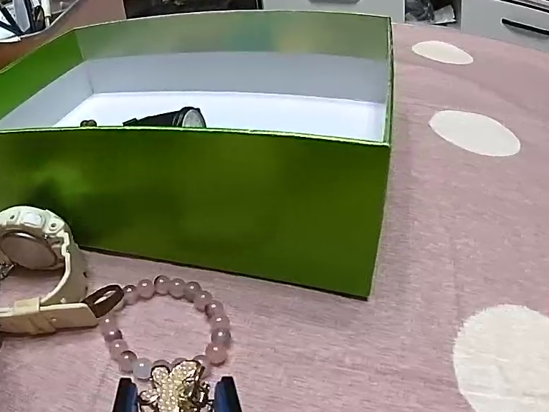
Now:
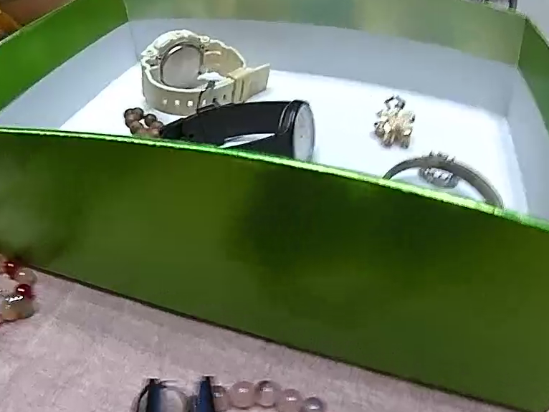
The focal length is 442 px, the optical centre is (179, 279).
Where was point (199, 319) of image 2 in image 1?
[119, 251]
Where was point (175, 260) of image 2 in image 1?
[95, 203]
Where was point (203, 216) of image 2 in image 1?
[104, 166]
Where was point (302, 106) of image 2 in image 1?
[191, 109]
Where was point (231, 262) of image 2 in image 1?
[125, 196]
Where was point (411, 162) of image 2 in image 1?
hidden
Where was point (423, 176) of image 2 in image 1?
hidden
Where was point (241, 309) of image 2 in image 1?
[140, 232]
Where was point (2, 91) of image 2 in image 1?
out of view
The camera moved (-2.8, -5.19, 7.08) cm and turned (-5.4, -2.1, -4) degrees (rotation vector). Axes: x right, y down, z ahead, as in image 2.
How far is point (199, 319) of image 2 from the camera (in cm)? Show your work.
Match in image 1: (119, 251)
Lens distortion: small
Corrected for the turn = (119, 251) rotated by (5.4, 2.1, 4) degrees = (138, 205)
Disparity in y = 205 − 319 = -114 px
Pixels from centre = 205 − 279 = -74 px
Depth = (focal length × move down − pixels from centre × move ahead) / disparity = (442 × (-5.19) − (-74) × 7.08) / (-114) = (-2293.98 − (-523.92)) / (-114) = -1770.06 / (-114) = 15.5 cm
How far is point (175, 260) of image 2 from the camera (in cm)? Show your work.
Match in image 1: (95, 203)
Lens distortion: small
Corrected for the turn = (95, 203) rotated by (5.4, 2.1, 4) degrees = (117, 155)
Disparity in y = 155 − 260 = -105 px
Pixels from centre = 155 − 279 = -124 px
Depth = (focal length × move down − pixels from centre × move ahead) / disparity = (442 × (-5.19) − (-124) × 7.08) / (-105) = (-2293.98 − (-877.92)) / (-105) = -1416.06 / (-105) = 13.5 cm
